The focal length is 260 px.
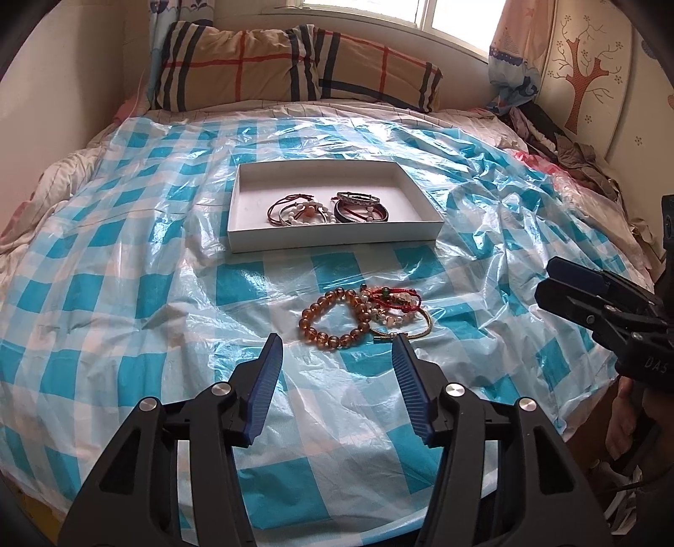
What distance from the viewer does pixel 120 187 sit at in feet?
1.211

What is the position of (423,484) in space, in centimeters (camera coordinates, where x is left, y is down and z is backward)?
(-6.2, 14.6, -12.9)

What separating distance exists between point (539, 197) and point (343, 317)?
0.580 meters

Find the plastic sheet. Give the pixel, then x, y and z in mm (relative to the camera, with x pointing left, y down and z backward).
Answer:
(126, 294), at (246, 24, -233)

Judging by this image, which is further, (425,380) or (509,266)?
(509,266)

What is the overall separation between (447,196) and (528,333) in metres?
0.273

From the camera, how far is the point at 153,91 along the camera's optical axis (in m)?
0.602

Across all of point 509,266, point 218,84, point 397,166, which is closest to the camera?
point 509,266

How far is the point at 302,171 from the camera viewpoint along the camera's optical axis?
425mm

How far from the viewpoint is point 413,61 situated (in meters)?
0.811

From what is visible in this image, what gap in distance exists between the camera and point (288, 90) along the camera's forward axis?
761 millimetres

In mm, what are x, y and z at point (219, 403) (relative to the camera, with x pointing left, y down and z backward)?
(35, 39, -67)

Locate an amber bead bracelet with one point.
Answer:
[332,322]

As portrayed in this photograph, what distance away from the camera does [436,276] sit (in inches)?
12.51

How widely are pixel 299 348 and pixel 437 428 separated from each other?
183 mm

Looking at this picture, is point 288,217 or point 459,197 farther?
point 459,197

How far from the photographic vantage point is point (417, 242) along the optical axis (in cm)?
35.7

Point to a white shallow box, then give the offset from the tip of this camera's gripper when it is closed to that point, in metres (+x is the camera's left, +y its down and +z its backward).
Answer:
[332, 242], offset (0.003, -0.076, -0.196)

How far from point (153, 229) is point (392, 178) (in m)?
0.419

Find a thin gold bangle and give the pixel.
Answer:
(406, 330)

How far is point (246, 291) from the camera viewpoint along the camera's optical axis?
0.266 meters
